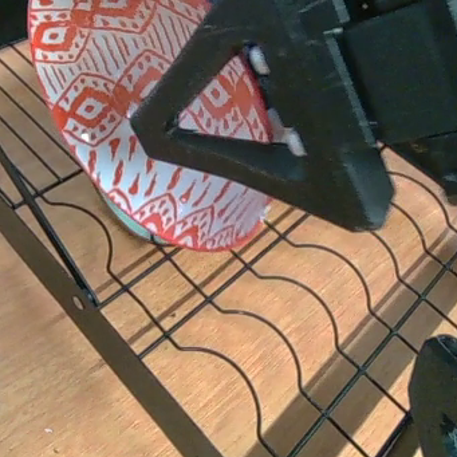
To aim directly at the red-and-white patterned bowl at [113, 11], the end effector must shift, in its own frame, up.
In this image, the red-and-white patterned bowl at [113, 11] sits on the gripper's left.
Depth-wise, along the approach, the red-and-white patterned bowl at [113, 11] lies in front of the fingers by 14.5 cm.
